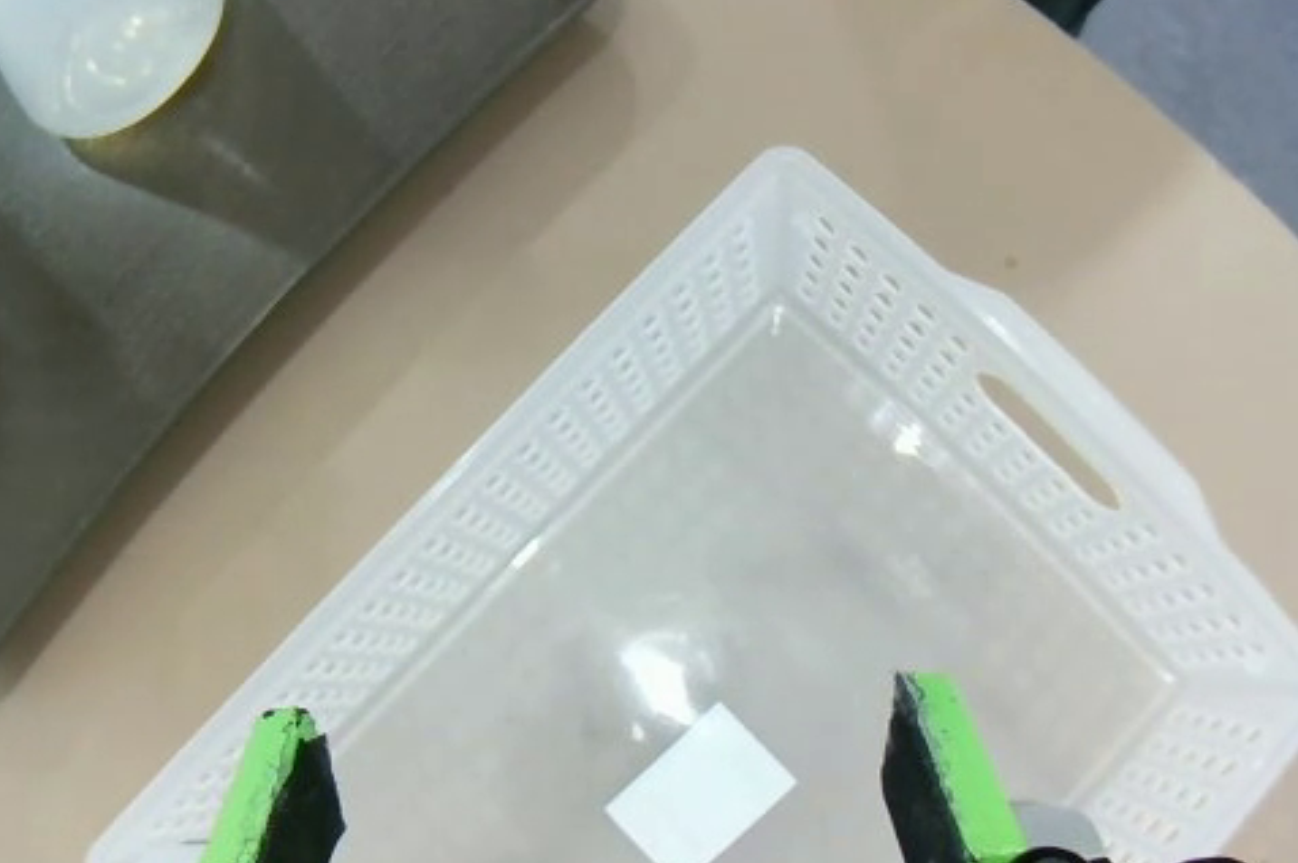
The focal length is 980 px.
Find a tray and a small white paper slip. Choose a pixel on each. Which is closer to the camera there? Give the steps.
Tray: pixel (118, 261), depth ~ 35.6 cm
Small white paper slip: pixel (715, 780), depth ~ 30.0 cm
Comparison: 30.0 < 35.6
Answer: small white paper slip
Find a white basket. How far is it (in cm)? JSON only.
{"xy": [764, 481], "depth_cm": 30.9}
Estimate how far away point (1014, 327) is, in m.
0.232
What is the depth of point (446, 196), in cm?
34.2
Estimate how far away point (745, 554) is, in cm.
30.8
